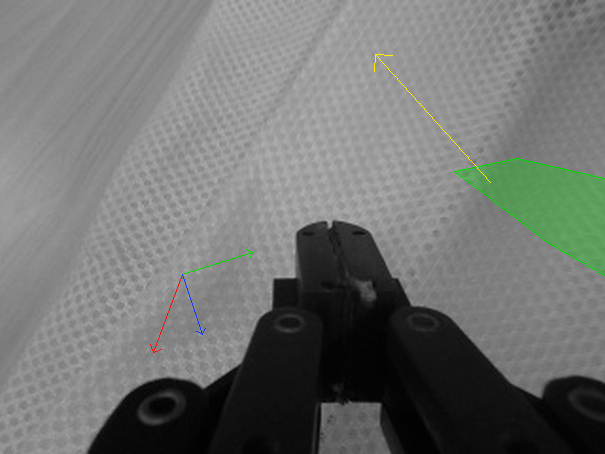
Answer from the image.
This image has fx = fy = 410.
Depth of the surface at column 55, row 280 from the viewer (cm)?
15.5 cm
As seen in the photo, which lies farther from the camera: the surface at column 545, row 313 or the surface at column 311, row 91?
The surface at column 311, row 91
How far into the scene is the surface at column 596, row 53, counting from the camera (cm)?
15.5 cm
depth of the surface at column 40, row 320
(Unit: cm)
15.0 cm
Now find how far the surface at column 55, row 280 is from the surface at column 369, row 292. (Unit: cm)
13.1 cm
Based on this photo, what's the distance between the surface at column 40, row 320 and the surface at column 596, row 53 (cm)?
23.1 cm
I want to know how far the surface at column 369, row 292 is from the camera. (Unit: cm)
8.1 cm
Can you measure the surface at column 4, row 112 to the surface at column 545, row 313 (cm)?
23.6 cm
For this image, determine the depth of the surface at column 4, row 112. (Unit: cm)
18.5 cm
